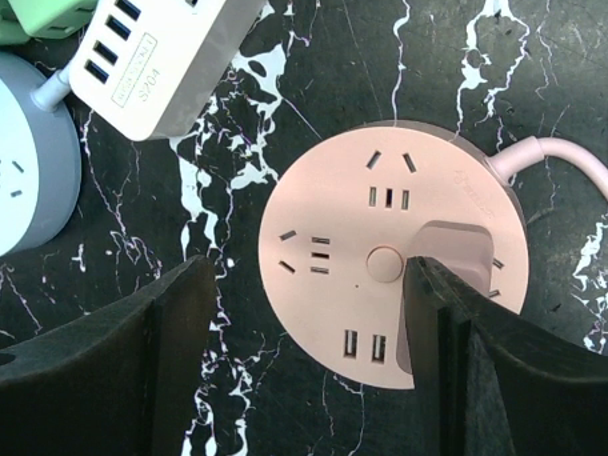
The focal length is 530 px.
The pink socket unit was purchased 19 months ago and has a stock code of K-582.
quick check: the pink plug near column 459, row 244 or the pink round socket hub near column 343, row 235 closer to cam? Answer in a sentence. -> In the depth comparison of the pink plug near column 459, row 244 and the pink round socket hub near column 343, row 235, the closer one is the pink plug.
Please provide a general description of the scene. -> Several electrical socket units rest on a black surface with white, marble-like veining. A pink unit with a pink block on top lies near the centre, while white, pale-blue and green objects are partly visible towards the upper left. Two dark gripper fingers extend into view from the bottom.
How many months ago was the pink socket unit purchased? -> The pink socket unit was purchased 19 months ago.
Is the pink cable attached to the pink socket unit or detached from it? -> The pink cable is attached to the pink socket unit.
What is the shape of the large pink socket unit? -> The large pink socket unit is round.
